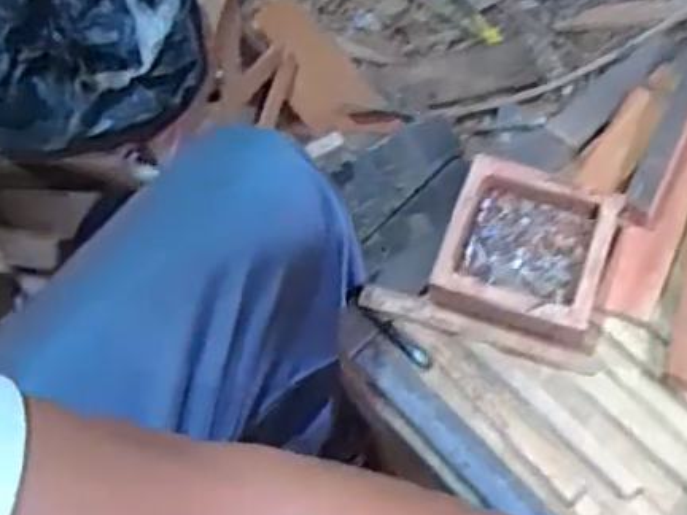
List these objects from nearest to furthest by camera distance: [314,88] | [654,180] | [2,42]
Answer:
[654,180], [2,42], [314,88]

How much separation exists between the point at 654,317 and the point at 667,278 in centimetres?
2.9

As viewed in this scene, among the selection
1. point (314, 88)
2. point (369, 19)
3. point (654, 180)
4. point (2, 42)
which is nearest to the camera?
point (654, 180)

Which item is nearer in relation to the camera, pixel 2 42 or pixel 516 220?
pixel 516 220

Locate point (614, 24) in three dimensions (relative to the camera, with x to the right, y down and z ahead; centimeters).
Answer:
(33.2, -28.6, 104.3)

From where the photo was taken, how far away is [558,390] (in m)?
0.529

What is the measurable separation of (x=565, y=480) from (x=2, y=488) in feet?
1.083

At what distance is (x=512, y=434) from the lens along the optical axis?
51.9 centimetres

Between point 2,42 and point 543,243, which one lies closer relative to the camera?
point 543,243

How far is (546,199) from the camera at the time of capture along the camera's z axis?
551mm

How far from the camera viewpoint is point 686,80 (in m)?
0.577

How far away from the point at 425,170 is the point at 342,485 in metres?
0.604

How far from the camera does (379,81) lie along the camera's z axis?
3.330ft

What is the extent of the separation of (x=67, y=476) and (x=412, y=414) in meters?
0.292

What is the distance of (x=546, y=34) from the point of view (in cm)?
105.5

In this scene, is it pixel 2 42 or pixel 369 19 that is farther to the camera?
pixel 369 19

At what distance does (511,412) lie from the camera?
20.73 inches

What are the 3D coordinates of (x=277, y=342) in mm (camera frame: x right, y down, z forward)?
(-34, 44, 478)

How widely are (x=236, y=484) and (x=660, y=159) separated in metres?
0.368

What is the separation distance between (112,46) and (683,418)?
53.2cm

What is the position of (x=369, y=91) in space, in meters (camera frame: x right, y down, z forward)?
(0.030, -0.190, 1.006)

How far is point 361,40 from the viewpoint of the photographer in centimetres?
107.2

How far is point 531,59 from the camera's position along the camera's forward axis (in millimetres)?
1046
